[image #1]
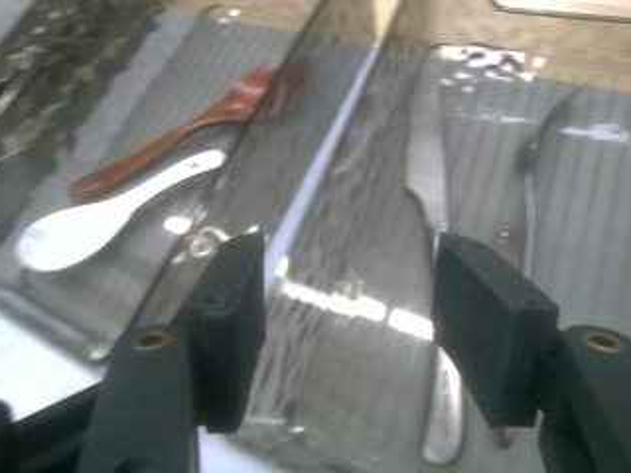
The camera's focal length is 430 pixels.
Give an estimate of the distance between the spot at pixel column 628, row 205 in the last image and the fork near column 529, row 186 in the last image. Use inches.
1.8 inches
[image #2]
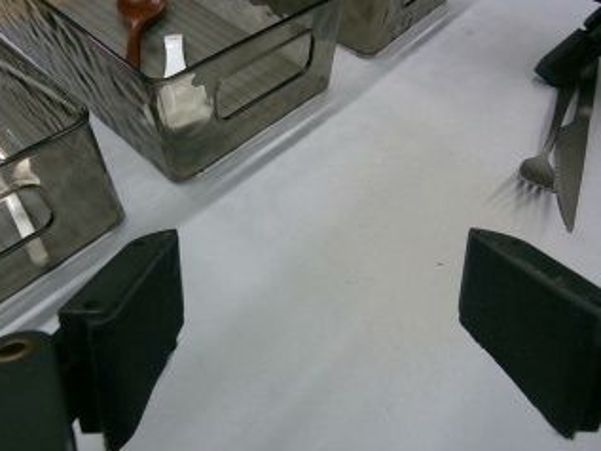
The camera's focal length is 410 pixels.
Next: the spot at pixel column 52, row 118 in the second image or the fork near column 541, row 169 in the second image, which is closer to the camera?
the spot at pixel column 52, row 118 in the second image
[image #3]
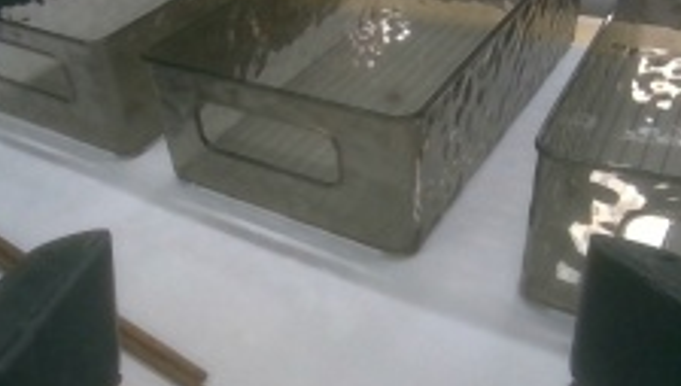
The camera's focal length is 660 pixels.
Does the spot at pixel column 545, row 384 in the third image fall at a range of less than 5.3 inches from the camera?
nope
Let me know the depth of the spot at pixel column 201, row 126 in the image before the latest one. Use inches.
9.2 inches
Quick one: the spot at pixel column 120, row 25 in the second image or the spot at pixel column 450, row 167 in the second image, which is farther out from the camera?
the spot at pixel column 120, row 25 in the second image
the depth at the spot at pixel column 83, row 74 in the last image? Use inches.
14.3 inches
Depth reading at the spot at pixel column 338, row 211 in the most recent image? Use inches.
12.4 inches
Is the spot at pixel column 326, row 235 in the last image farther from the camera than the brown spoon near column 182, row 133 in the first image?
yep
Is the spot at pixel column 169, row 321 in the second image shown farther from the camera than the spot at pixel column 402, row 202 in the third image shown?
nope
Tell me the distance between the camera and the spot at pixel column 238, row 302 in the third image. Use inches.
11.6 inches
